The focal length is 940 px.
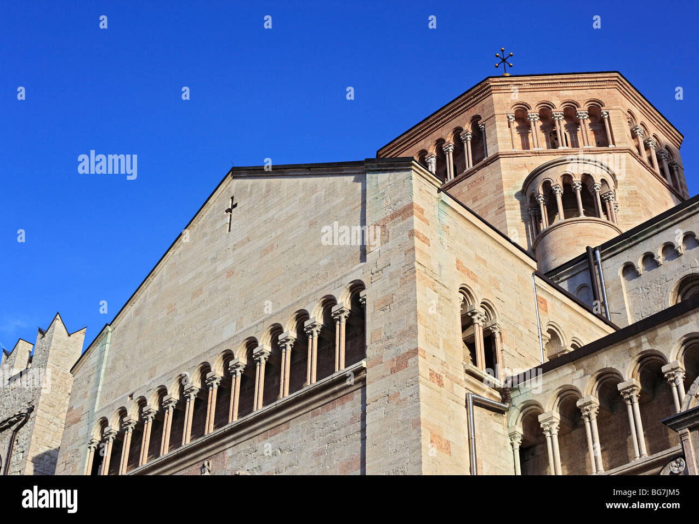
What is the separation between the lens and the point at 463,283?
70.8ft

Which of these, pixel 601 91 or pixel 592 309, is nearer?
pixel 592 309

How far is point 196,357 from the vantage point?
80.2 ft

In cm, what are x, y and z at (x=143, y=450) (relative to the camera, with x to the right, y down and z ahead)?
(-531, 486, 2432)

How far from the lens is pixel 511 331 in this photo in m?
22.4

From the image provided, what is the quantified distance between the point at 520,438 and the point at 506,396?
3.29ft

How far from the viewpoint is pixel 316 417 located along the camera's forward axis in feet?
66.3

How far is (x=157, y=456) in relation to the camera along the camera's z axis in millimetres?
24460

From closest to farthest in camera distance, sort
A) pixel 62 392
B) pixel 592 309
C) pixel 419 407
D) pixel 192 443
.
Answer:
pixel 419 407, pixel 192 443, pixel 592 309, pixel 62 392

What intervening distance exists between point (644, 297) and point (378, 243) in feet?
35.7

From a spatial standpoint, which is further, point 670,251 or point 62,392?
point 62,392

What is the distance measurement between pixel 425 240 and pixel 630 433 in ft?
19.4

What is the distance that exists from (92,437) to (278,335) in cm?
716

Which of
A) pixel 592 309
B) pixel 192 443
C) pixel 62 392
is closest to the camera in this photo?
pixel 192 443

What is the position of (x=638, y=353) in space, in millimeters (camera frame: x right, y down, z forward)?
(5845, 1843, 19007)

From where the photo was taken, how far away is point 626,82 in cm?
4026

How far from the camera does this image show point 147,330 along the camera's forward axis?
27.1 m

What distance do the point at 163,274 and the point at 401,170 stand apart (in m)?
9.54

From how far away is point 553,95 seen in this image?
132 ft

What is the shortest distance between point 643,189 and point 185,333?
20.3 m

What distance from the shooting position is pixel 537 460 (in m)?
20.3

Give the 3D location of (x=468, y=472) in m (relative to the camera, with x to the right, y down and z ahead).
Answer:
(2.33, 4.13, 18.43)

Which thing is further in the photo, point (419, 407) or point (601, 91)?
point (601, 91)
